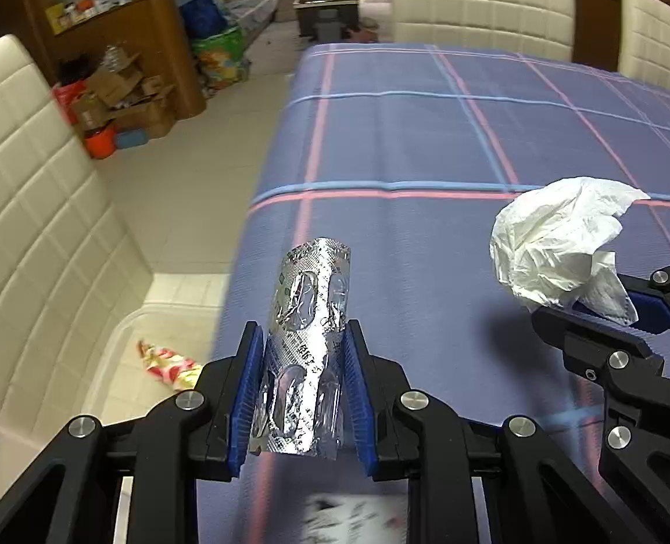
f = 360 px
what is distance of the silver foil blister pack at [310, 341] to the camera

10.7 centimeters

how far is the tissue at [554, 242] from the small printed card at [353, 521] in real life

13.7 centimeters

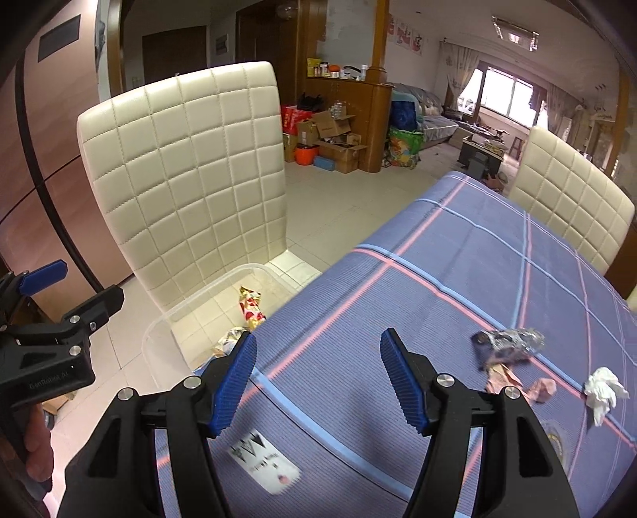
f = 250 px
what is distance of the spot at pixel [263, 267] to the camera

43.7 centimeters

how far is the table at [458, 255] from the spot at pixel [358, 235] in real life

126.4 centimeters

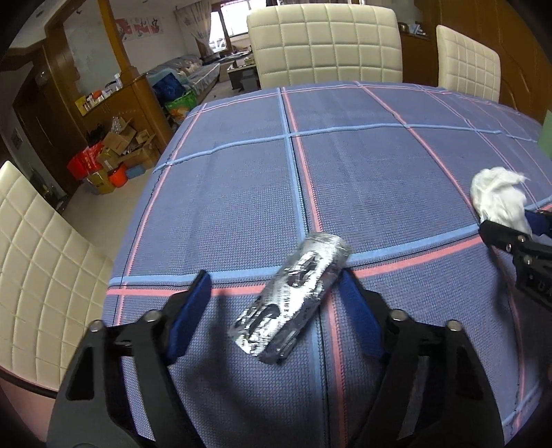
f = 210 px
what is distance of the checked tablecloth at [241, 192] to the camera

18.2 centimeters

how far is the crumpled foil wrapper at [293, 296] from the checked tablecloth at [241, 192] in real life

11.2 centimeters

